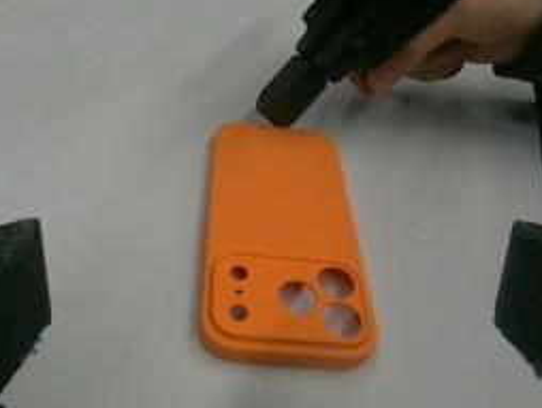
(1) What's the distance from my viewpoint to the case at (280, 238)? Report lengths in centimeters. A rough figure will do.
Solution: That's 22 centimeters.
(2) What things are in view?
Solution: I can see an orange phone case on a pale surface, a black tool-like device held by a hand, and my dark gripper fingers at the edges.
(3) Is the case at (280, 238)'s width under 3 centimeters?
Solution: No.
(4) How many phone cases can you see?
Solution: There is one phone case.
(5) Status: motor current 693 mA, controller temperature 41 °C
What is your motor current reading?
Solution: 693 mA
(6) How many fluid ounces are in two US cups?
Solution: 16 fluid ounces
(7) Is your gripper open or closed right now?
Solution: It's open.
